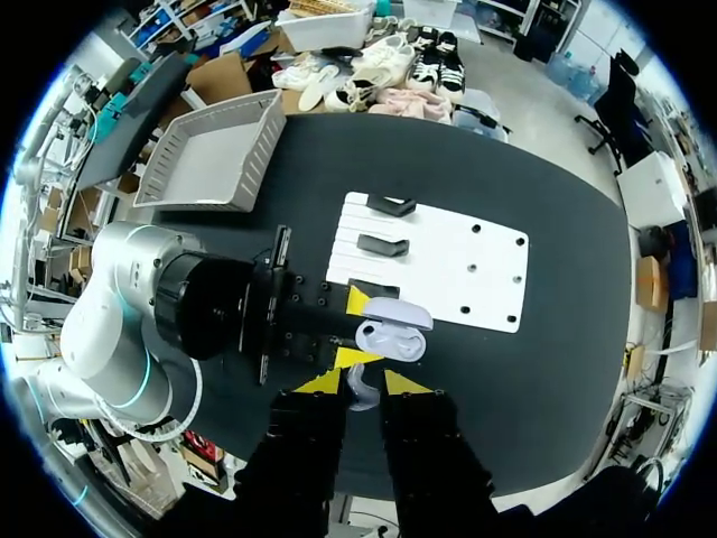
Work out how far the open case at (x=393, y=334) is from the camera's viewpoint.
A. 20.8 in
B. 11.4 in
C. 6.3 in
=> C. 6.3 in
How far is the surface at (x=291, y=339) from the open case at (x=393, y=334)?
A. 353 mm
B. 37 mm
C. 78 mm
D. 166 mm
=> C. 78 mm
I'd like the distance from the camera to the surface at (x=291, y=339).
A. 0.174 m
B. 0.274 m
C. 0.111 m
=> A. 0.174 m
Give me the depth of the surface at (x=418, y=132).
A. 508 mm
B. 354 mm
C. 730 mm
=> B. 354 mm
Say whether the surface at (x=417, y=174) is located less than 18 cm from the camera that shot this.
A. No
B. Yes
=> A. No
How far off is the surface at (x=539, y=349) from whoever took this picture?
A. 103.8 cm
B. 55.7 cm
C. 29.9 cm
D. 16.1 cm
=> C. 29.9 cm
